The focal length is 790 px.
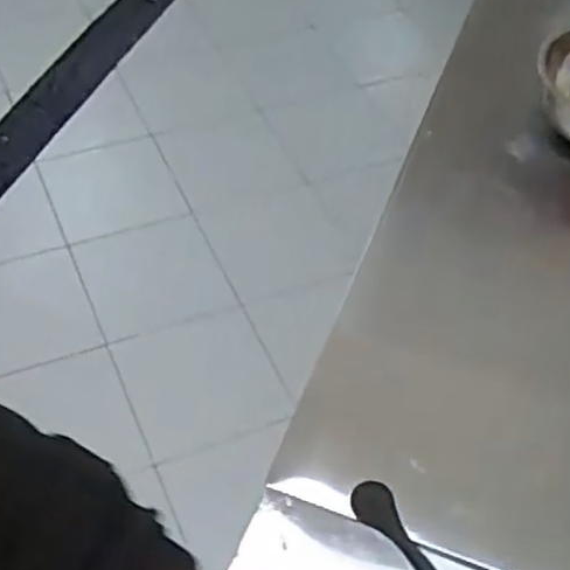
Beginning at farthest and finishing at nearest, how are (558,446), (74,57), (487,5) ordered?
(74,57)
(558,446)
(487,5)

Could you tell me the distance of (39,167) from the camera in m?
1.99

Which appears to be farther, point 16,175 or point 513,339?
point 16,175

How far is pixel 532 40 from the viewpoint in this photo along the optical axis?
2.814 ft

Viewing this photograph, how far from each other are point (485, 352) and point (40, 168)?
1202 mm

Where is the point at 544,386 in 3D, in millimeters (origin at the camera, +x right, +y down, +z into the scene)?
(447, 176, 1368)

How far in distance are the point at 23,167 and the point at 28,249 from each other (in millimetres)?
249

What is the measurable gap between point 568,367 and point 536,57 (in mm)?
665

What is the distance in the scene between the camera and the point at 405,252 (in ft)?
4.29

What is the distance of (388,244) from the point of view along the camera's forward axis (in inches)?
51.99

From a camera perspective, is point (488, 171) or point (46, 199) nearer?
point (488, 171)

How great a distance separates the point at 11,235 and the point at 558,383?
1.28 m

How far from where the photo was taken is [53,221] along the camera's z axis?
192.1 cm

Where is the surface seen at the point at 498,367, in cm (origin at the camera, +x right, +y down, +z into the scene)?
(36.9, 14.5, 137.4)

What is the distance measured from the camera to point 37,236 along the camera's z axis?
1.86 metres

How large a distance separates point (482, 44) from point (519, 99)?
8.6cm

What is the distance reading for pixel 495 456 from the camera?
4.656 ft

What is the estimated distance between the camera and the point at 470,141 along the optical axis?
942 mm

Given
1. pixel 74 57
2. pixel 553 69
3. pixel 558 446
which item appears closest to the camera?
pixel 553 69

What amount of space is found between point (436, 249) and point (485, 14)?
1.194ft

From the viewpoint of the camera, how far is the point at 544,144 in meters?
0.90

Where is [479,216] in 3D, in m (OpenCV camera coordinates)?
(0.278, -0.095, 1.161)

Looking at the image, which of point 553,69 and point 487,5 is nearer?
point 553,69
